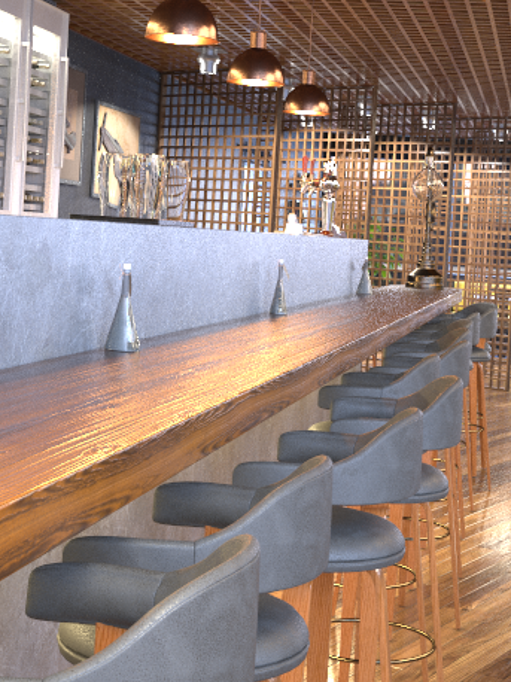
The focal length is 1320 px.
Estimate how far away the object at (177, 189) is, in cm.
419.0
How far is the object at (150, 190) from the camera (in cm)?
394.6
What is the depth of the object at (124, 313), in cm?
311.5
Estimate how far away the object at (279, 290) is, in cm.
494.7
